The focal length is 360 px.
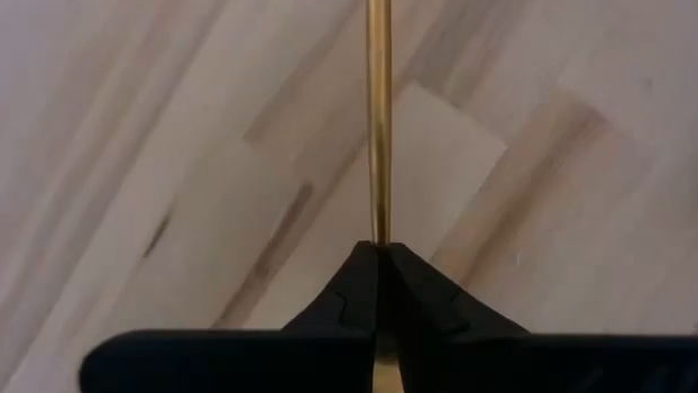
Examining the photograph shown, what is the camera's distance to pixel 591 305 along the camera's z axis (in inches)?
4.98

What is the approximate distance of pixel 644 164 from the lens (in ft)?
0.399

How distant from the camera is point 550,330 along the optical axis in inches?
5.03

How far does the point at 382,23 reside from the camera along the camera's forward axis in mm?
123

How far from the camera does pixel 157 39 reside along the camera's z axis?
0.128m

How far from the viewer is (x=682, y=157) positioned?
120mm

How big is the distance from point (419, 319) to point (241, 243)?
8.0cm

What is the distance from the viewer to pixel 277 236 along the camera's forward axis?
0.428ft

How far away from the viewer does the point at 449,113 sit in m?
0.124

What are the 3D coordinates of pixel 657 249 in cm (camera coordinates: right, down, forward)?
(10.7, 1.9, 12.3)

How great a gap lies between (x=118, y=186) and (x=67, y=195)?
0.065 feet

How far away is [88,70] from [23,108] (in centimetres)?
2.8

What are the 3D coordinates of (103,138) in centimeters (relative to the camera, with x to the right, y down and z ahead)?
(-8.8, -2.1, 13.1)

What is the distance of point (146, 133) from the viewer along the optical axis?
13.0cm

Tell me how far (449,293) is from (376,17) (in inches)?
3.73

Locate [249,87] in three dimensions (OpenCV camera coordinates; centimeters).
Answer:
(-3.5, -3.8, 12.7)

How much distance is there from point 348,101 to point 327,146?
0.67 inches

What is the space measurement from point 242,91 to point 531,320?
13.1 cm
